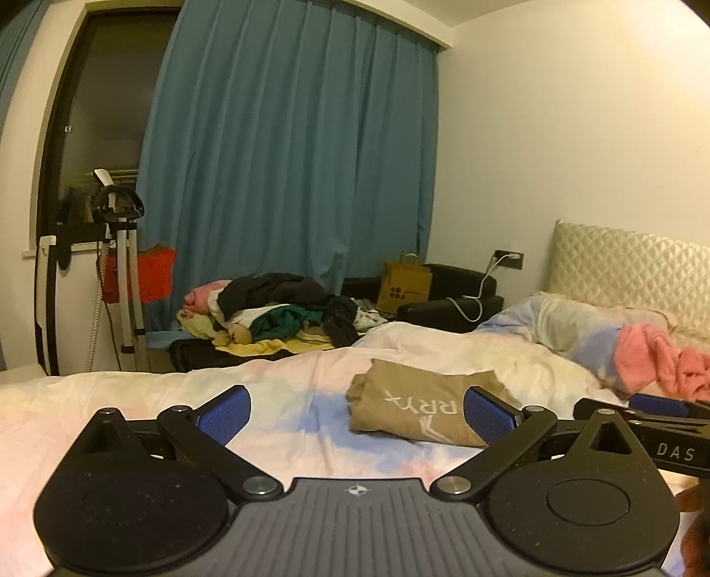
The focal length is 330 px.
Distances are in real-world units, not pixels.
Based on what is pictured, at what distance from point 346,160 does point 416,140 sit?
1.897 feet

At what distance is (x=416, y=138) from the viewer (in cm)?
199.9

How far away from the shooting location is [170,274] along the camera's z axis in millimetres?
1190

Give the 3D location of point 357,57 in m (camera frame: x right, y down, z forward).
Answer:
(-0.005, -1.554, 1.658)

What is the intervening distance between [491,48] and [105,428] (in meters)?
2.36

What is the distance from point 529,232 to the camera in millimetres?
1486

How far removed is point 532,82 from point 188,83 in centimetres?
184.7

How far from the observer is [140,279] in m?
1.12

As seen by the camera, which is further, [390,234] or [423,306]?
[390,234]

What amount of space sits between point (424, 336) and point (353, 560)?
0.83 meters

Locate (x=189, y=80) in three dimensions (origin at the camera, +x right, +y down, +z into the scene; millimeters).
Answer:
(-886, -1179, 1270)

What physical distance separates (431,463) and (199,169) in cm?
166.3

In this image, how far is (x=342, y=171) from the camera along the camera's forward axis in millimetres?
1794

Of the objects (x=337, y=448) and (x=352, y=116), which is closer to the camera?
(x=337, y=448)

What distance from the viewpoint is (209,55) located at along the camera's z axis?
1283mm

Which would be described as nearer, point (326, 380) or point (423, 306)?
point (326, 380)

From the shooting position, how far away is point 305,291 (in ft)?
4.74

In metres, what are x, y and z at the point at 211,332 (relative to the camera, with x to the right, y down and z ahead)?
(-0.632, 0.119, 1.320)

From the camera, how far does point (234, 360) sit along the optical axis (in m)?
1.17

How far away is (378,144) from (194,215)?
3.877ft

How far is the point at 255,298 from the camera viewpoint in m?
1.34

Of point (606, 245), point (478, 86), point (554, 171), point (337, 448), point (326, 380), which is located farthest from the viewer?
point (478, 86)

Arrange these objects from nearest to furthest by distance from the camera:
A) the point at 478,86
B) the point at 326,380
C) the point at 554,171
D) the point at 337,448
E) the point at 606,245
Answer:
the point at 337,448 → the point at 326,380 → the point at 606,245 → the point at 554,171 → the point at 478,86
